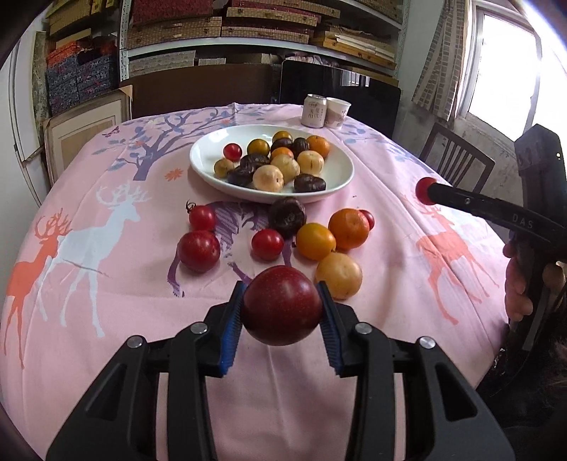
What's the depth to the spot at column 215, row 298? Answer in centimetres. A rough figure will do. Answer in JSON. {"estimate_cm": 18}
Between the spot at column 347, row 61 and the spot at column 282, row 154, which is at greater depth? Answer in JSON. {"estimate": "spot at column 347, row 61"}
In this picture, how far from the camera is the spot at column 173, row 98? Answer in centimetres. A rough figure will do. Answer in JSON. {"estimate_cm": 94}
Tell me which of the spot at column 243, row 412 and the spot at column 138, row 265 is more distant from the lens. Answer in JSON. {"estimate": "spot at column 138, row 265"}
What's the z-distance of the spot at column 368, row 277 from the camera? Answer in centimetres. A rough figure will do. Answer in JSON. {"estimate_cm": 21}
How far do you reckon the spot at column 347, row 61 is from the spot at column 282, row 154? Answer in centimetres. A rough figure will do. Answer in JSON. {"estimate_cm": 148}
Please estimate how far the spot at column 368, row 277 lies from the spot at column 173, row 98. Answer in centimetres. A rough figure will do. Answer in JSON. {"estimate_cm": 128}
